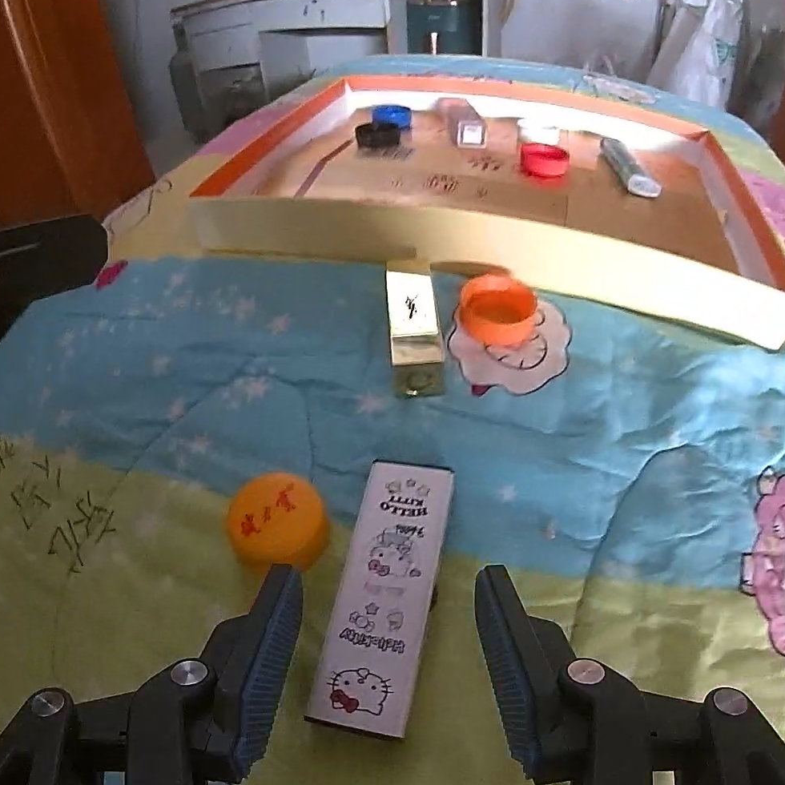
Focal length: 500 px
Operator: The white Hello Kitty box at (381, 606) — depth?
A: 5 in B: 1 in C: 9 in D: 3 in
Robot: A
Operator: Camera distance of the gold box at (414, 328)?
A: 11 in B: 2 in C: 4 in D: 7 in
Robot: D
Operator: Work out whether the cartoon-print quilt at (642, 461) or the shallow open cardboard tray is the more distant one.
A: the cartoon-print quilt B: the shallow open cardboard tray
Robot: B
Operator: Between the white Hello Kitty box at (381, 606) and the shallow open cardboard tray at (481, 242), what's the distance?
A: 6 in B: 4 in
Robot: A
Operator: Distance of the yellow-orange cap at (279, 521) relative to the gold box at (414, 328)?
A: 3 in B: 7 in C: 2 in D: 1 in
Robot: A
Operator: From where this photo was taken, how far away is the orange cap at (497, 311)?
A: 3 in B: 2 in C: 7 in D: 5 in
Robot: C
